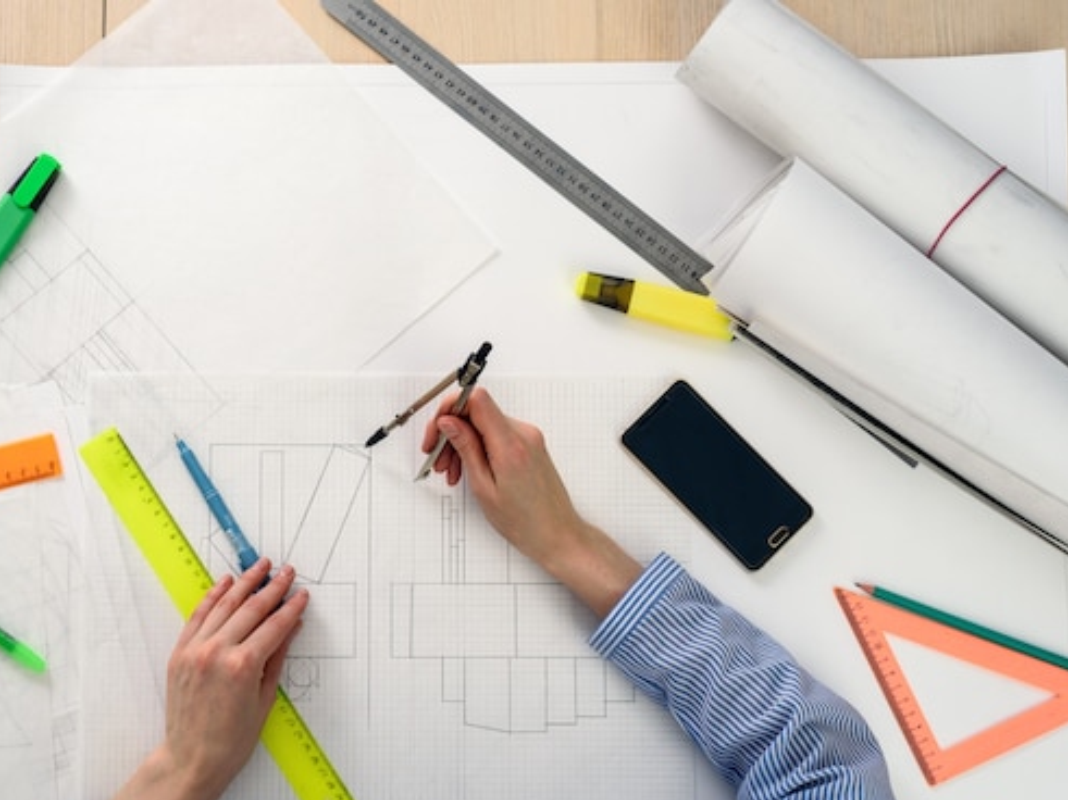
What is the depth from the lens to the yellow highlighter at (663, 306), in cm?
91.8
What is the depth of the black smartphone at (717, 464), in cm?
92.1
